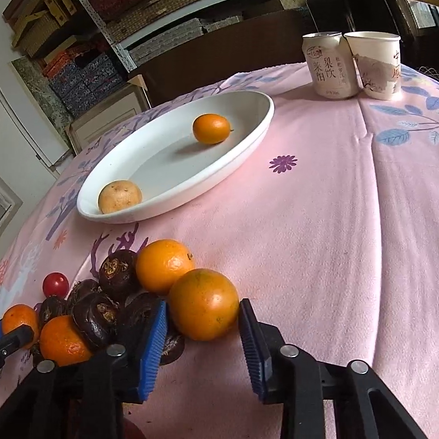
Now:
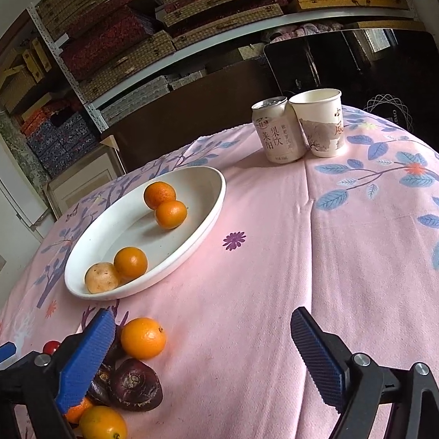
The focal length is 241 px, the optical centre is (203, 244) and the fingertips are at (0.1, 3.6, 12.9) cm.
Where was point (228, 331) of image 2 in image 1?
[278, 265]
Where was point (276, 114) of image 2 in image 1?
[330, 45]
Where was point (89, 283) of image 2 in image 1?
[103, 201]
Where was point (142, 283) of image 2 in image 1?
[167, 199]
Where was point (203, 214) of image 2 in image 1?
[247, 131]
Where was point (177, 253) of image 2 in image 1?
[214, 166]
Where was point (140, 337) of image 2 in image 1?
[162, 263]
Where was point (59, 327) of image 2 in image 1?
[68, 258]
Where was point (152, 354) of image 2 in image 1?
[176, 286]
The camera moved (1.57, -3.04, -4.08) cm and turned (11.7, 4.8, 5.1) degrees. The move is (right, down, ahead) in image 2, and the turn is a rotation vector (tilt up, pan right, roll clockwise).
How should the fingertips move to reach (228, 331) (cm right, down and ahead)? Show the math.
Same point in image 1: (278, 265)
Lens distortion: small
Without the rotation = (278, 265) rotated by (-11.7, -4.8, -5.1) degrees = (262, 309)
Disparity in x = 262 - 228 = 34 px
Pixels from centre = 262 - 203 = 59 px
Depth = (focal length * move right - pixels from centre * move ahead) / disparity = (241 * 1.57 - 59 * (-4.08)) / 34 = (378.37 - (-240.72)) / 34 = 619.09 / 34 = 18.2 cm
Right of the camera ≈ 1.9 cm
Down from the camera ≈ 6.9 cm
Offset = (right, down, depth) - fingertips = (1.9, 6.9, 18.2) - (0.1, 3.6, 12.9) = (1.8, 3.3, 5.3) cm
Between the fingers? no
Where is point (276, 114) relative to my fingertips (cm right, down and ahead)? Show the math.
Same point in image 1: (330, 45)
Lens distortion: too large to triangulate
Depth ≈ 27.1 cm
Right of the camera ≈ 9.5 cm
Down from the camera ≈ -17.1 cm
Offset = (right, down, depth) - fingertips = (9.5, -17.1, 27.1) - (0.1, 3.6, 12.9) = (9.4, -20.7, 14.2) cm
Between the fingers? no
